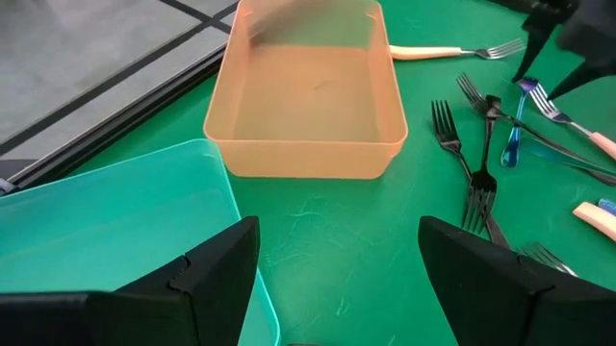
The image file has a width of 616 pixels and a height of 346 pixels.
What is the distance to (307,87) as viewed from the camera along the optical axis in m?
0.408

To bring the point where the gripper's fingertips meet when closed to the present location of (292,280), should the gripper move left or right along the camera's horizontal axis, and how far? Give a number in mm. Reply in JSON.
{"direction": "left", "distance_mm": 26}

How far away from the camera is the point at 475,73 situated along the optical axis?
1.414 feet

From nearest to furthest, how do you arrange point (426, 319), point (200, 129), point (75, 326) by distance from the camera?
point (75, 326), point (426, 319), point (200, 129)

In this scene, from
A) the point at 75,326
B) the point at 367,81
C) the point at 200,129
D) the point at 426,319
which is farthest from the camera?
the point at 367,81

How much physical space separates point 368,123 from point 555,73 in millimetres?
292

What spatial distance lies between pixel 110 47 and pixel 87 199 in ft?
6.441

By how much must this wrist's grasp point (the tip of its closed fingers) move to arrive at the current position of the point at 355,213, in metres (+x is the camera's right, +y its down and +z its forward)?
(0.034, 0.018, 0.198)

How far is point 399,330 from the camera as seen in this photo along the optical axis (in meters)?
0.249

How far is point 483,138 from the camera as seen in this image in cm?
36.5

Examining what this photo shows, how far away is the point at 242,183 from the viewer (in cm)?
32.5

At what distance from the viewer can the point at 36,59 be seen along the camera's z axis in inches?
68.14

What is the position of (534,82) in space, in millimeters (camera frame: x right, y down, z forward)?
(297, -125, 409)

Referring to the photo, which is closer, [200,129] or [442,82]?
[200,129]

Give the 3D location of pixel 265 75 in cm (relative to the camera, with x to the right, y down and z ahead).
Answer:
(-6.2, -13.6, 42.2)

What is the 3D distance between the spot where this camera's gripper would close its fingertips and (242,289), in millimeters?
39

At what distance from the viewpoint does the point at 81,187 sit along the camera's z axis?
25.7 centimetres

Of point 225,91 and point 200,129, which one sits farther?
point 200,129

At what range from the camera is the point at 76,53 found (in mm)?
1763

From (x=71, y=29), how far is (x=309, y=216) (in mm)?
2355

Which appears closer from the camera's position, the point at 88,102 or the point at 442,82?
the point at 442,82

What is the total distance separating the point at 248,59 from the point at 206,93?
0.266 ft

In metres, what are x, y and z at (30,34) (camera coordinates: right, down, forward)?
(-1.694, -0.857, 1.864)

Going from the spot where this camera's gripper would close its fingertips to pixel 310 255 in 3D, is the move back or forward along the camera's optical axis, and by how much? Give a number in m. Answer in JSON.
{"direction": "forward", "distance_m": 0.174}

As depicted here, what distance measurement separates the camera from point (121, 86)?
160.4 cm

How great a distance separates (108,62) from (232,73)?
1.783m

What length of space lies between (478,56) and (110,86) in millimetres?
1752
